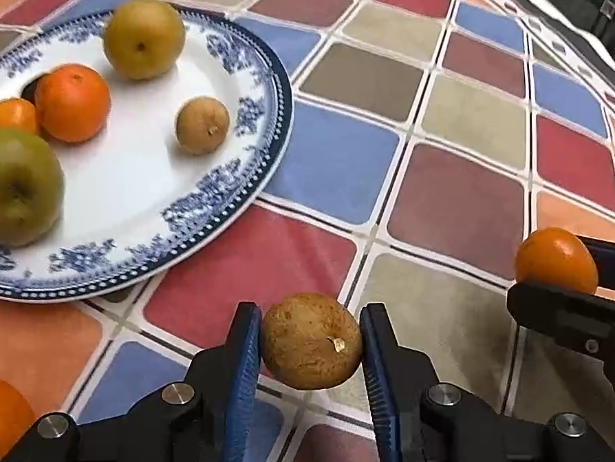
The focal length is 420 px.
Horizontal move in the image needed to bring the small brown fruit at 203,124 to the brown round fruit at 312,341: right.
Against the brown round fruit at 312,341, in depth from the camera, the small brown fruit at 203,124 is farther.
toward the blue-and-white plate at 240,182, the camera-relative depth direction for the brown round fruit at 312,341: farther
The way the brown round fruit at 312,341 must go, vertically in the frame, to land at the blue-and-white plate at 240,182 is up.
